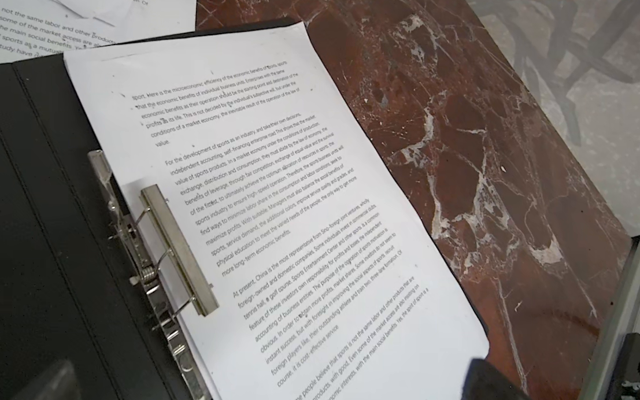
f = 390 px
- In this picture, how far from the camera is the files located at (288,236)?
- 10.4 inches
- what is distance of the spot at (633,64) to the camera
- 22.5 inches
- So how far away from us is the spot at (398,304) in this picture?
- 11.8 inches
